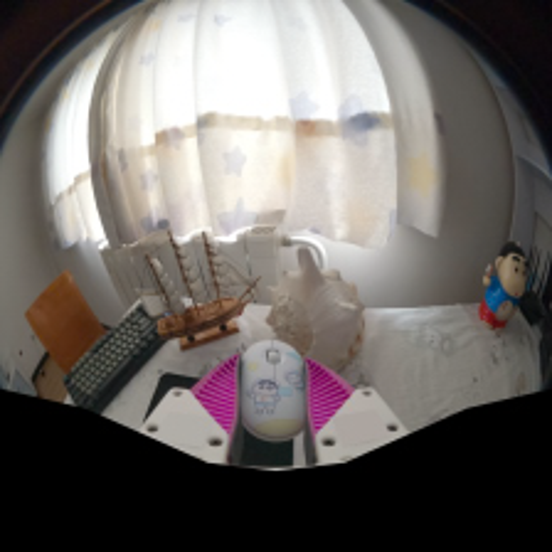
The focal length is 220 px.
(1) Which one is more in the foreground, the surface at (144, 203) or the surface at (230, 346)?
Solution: the surface at (230, 346)
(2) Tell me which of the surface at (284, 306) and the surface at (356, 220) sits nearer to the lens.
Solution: the surface at (284, 306)
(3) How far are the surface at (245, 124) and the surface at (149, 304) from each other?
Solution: 50.6 cm
